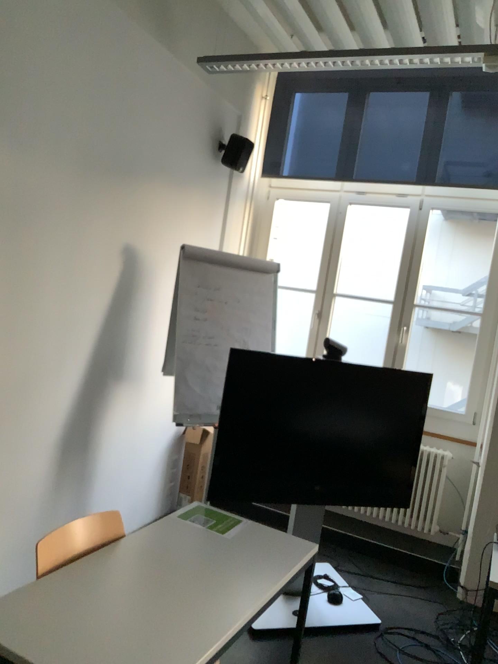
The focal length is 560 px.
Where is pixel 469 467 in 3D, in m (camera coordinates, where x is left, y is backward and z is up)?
(-1.55, -3.90, -1.00)

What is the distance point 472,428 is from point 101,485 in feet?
8.49

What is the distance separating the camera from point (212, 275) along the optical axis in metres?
3.46

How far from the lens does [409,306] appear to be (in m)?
4.23

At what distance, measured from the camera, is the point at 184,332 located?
3.31 m

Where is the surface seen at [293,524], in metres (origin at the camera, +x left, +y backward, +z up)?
(-0.25, -3.11, -1.11)

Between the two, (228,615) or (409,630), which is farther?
(409,630)

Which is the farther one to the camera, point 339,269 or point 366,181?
point 339,269

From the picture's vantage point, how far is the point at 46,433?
112 inches

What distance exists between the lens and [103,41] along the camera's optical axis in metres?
2.77

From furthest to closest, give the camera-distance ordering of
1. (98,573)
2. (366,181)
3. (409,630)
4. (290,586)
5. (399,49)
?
(366,181), (409,630), (399,49), (290,586), (98,573)

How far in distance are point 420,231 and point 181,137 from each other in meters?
1.90

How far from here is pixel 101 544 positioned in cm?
199

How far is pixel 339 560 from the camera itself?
12.3 ft

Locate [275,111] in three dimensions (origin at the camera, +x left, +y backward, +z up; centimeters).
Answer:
(-22, -453, 174)

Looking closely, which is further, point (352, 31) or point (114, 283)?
point (352, 31)

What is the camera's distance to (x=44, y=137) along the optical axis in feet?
8.27

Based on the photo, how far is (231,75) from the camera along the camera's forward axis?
11.6 feet

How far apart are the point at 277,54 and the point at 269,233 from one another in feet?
5.93

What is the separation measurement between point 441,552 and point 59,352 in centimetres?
287

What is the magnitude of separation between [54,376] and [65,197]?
0.90m

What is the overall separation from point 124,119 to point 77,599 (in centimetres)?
237

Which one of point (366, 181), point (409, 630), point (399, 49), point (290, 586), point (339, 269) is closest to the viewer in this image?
point (290, 586)
